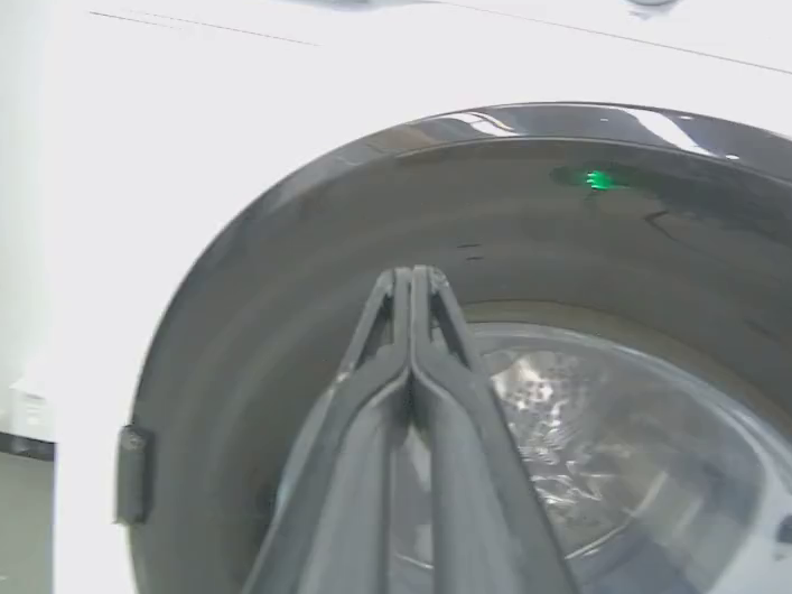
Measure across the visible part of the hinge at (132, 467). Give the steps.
Physical span ≈ 6.0 cm
Edges: (130, 525), (135, 427)
Span in the image = √((135 − 130)² + (525 − 427)²) = 98 px
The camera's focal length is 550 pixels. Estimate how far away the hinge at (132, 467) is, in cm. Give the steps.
Distance = focal length × physical span ÷ span in the image = 550 × 6.0 ÷ 98 = 33.7 cm
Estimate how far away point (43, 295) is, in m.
0.937
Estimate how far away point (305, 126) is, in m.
0.298
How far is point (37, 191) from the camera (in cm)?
89.5
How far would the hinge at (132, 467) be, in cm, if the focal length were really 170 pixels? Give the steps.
Distance = focal length × physical span ÷ span in the image = 170 × 6.0 ÷ 98 = 10.4 cm
